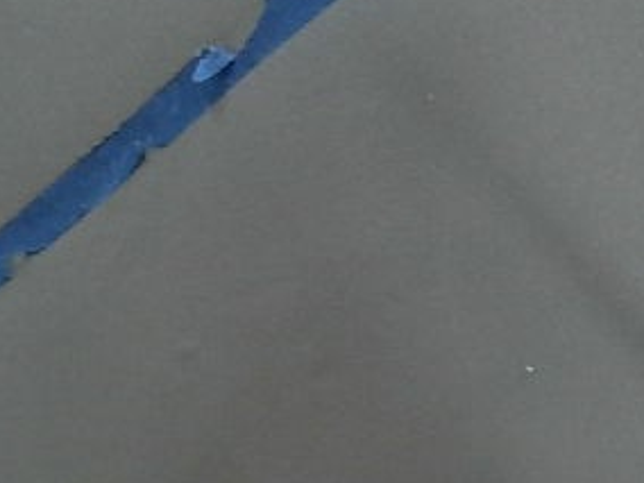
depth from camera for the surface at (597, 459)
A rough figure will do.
Roughly 8 inches
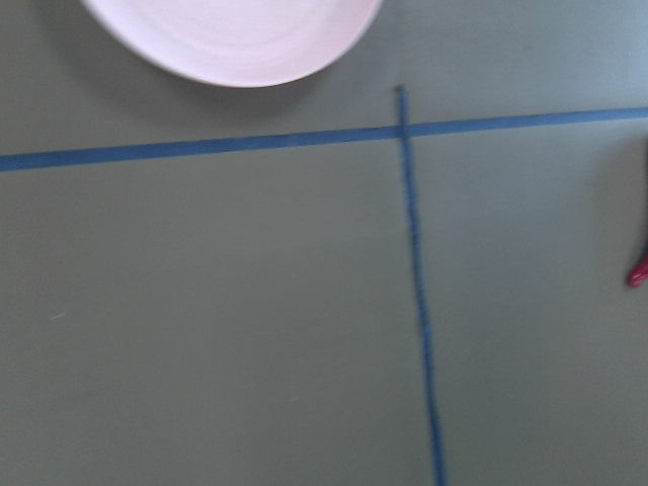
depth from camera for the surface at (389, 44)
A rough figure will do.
Roughly 15 inches
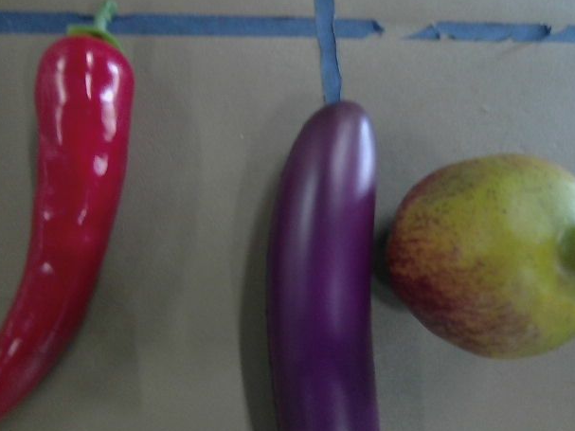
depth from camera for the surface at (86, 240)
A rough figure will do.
Roughly 6 inches
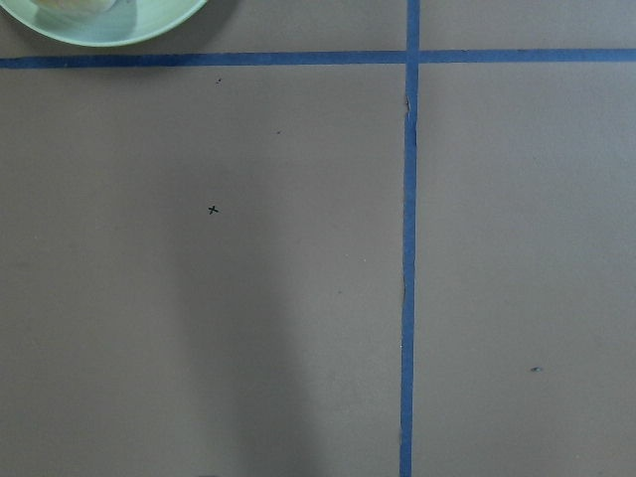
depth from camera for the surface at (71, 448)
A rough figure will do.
Roughly 16 inches
